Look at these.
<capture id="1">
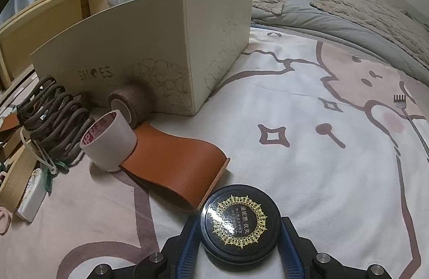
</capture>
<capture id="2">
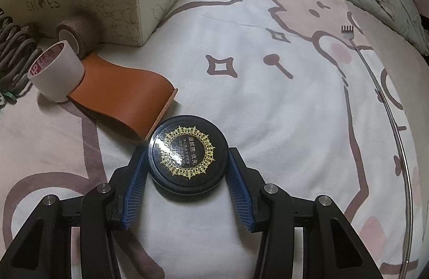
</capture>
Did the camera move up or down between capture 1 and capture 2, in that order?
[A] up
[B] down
[B] down
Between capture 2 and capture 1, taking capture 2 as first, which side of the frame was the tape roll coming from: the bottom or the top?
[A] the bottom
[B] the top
[B] the top
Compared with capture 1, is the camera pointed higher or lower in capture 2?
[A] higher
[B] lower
[B] lower
